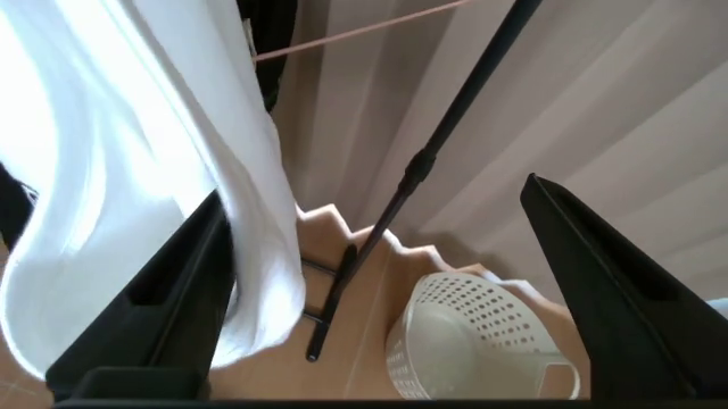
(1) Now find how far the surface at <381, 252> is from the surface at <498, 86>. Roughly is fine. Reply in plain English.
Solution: The Euclidean distance from the surface at <498, 86> to the surface at <381, 252> measures 0.80 metres.
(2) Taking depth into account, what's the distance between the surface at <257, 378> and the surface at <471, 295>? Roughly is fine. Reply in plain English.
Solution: The real-world distance between the surface at <257, 378> and the surface at <471, 295> is approximately 0.69 metres.
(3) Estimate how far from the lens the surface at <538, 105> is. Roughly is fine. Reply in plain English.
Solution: The camera sees the surface at <538, 105> at a depth of 0.70 metres.
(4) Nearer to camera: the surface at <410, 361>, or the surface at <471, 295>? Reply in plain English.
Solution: The surface at <410, 361> and the surface at <471, 295> differ in depth, and the closer of them is the surface at <410, 361>.
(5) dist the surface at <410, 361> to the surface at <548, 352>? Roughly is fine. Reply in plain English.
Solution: The actual distance between the surface at <410, 361> and the surface at <548, 352> is close to 0.38 metres.
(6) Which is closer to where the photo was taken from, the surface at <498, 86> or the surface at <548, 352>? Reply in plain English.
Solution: For the surface at <498, 86> versus the surface at <548, 352>, closer to the camera is the surface at <498, 86>.
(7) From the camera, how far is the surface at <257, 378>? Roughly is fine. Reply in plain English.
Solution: From where the picture was taken, the surface at <257, 378> is about 1.06 metres away.
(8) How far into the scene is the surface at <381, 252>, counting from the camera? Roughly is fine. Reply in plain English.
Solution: From the lens, the surface at <381, 252> is about 1.36 metres away.
